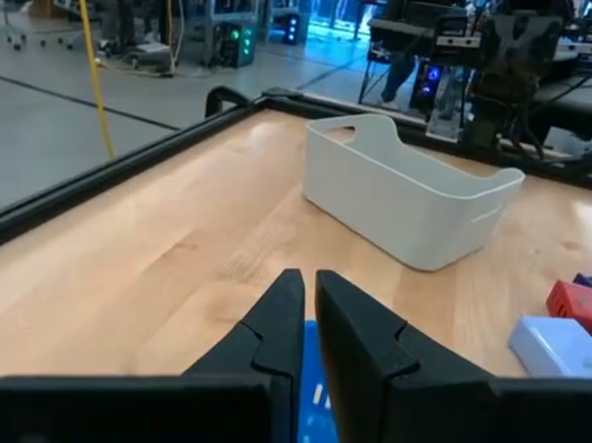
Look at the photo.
From the fingertips, how would one move along the gripper's axes to arrive at the light blue block @ (560, 352)?

right by 187 mm; down by 134 mm; forward by 141 mm

